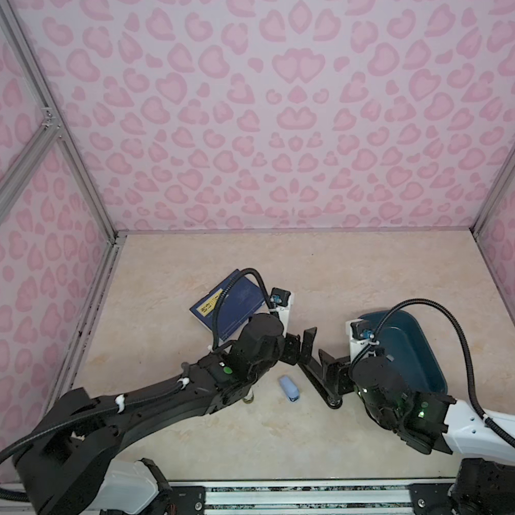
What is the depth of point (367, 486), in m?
0.78
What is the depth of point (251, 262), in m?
1.15
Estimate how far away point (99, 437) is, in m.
0.43
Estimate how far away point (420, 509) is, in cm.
74.2
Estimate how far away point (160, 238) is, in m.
1.23
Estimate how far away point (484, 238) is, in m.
1.25
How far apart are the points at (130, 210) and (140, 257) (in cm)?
15.6
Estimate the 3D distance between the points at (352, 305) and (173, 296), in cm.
49.9
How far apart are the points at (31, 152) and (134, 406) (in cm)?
67.2
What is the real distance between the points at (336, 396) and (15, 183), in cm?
80.9
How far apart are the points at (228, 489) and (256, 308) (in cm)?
43.2
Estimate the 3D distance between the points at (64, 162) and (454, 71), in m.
1.00
